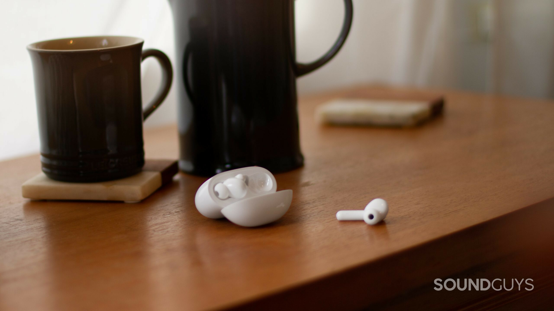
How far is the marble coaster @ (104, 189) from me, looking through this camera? It's roughly 22.8 inches from the lens.
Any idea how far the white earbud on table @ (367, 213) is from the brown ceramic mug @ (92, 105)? Roughly 8.2 inches in a straight line.
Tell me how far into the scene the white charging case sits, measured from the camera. Approximately 20.1 inches.
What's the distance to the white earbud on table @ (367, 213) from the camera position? 20.5 inches or so.
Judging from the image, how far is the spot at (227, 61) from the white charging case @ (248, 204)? Straight line: 5.7 inches.
